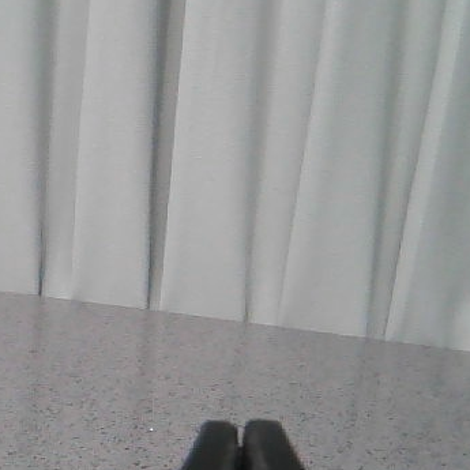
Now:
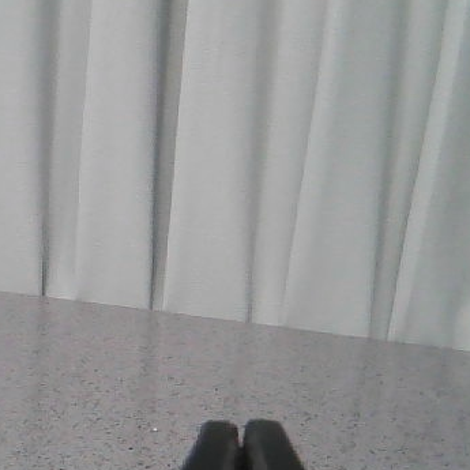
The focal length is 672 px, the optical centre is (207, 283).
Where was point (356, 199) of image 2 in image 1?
[353, 198]
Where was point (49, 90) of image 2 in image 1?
[46, 89]
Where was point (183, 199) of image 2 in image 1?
[180, 198]
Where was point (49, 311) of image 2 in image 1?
[46, 310]
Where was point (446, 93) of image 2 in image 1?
[443, 92]
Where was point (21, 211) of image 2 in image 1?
[17, 210]
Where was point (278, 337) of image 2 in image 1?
[275, 336]
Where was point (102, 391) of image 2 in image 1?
[99, 391]
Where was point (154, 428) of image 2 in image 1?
[150, 428]
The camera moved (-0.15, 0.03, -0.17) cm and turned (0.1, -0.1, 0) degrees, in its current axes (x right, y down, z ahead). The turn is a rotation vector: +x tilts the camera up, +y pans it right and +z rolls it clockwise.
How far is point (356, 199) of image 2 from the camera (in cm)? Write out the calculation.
Match in image 1: (353, 198)
Lens distortion: small
With the camera's turn undone = (353, 198) rotated by (-0.1, 0.1, 0) degrees = (354, 199)
Shift in x = 354 − 356 = -2 px, too small to triangulate
Depth ≈ 73.8 cm
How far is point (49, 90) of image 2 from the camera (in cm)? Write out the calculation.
Match in image 1: (46, 89)
Lens distortion: small
With the camera's turn undone = (46, 89) rotated by (-0.1, 0.1, 0) degrees = (47, 90)
Shift in x = 47 − 49 = -2 px, too small to triangulate
Depth ≈ 78.5 cm
